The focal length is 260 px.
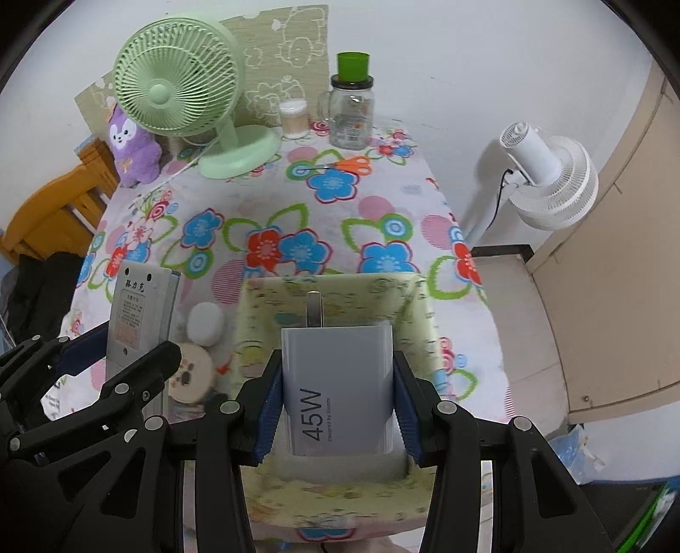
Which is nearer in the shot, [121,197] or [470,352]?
[470,352]

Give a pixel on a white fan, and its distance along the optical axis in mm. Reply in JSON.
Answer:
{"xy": [548, 179], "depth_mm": 431}

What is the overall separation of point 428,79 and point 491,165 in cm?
37.0

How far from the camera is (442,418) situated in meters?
0.070

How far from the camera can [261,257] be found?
13.30 inches

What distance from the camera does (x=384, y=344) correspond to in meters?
0.102

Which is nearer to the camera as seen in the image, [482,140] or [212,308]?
[212,308]

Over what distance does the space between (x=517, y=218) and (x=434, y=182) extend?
32.11 inches

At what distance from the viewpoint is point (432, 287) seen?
314mm

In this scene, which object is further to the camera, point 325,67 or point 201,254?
point 325,67

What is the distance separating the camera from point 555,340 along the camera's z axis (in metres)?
0.977

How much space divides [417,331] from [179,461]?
7.37 inches

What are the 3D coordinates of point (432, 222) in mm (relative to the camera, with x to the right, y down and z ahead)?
(140, -101, 361)

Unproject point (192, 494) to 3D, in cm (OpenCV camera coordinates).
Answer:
(-17.1, 23.8, 20.2)

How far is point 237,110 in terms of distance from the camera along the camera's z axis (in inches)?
17.40

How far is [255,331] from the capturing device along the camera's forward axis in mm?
209

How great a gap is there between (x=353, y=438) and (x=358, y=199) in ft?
1.142

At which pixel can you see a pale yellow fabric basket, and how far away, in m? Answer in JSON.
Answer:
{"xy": [255, 315], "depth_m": 0.214}

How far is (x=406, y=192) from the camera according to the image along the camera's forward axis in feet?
1.273
